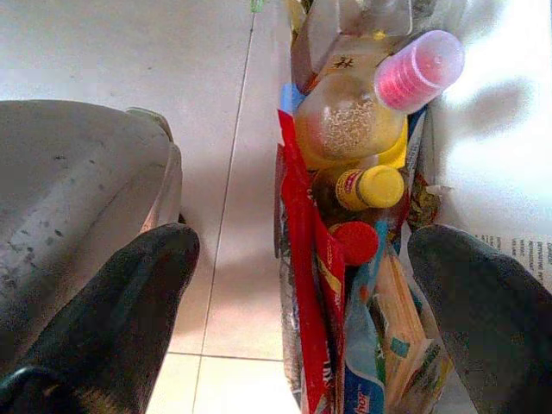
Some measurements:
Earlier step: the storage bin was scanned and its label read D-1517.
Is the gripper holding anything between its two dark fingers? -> It doesn't appear to be gripping anything, as the dark fingers are wide apart with packets and bottles seen between them.
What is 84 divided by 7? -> 12
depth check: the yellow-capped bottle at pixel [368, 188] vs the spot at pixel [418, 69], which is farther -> The yellow-capped bottle is farther.
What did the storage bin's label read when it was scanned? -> The storage bin's label read D-1517.
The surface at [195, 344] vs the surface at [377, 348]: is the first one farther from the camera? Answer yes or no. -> yes
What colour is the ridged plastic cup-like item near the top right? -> Pink
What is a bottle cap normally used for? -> It closes a bottle so that the contents don't spill out.
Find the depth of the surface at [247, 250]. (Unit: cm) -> About 57.6 cm from the camera.
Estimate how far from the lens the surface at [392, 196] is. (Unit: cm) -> The surface at [392, 196] sits about 23.7 cm away.
